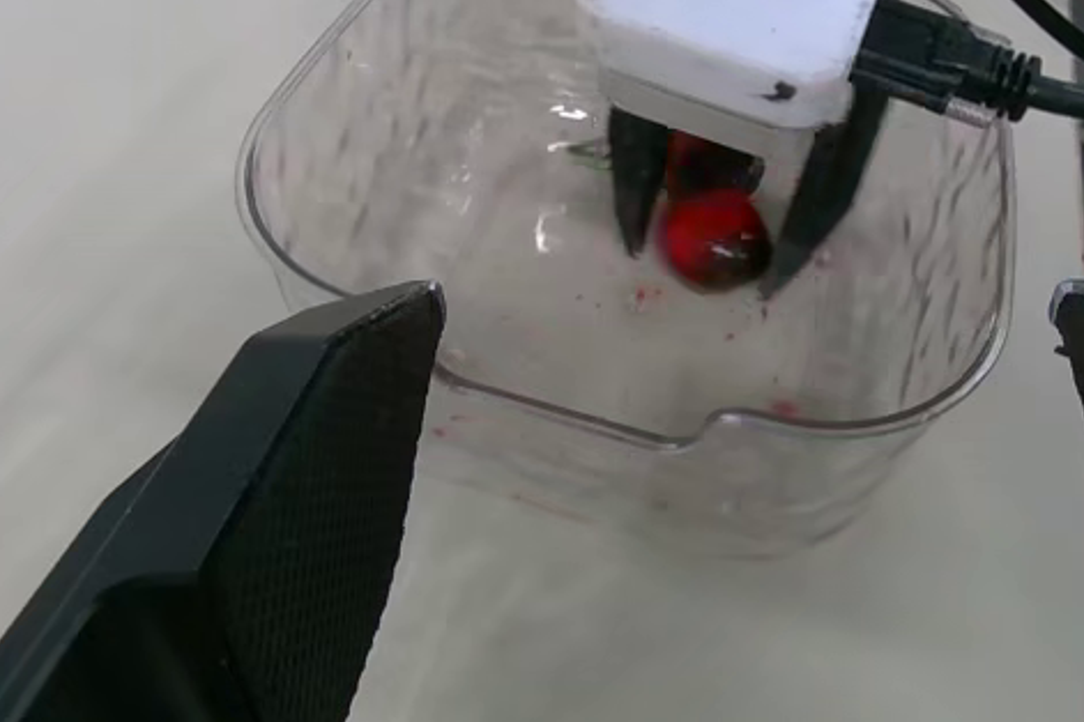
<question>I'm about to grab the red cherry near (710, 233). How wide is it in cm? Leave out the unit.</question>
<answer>3.0</answer>
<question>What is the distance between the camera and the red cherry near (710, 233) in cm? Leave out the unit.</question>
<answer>25.1</answer>
